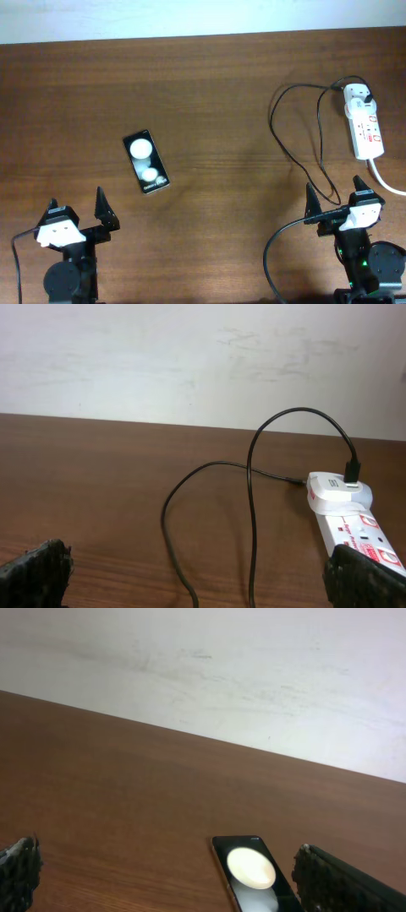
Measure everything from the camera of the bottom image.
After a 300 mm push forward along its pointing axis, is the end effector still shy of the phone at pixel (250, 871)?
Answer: no
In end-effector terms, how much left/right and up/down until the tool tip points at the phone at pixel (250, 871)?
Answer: The in-plane displacement between the gripper axis and the phone at pixel (250, 871) amounts to 88 mm to the right and 178 mm down.
